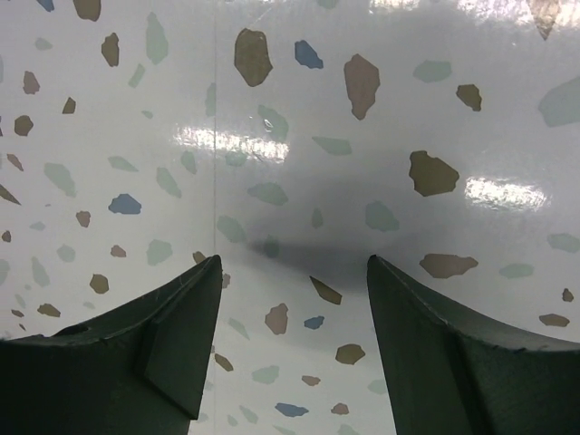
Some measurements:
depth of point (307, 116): 132 millimeters
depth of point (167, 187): 162 millimeters
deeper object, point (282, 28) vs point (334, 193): point (334, 193)
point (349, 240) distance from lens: 149 millimeters
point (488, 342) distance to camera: 64 millimeters
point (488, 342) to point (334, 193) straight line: 87 millimeters
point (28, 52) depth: 152 millimeters
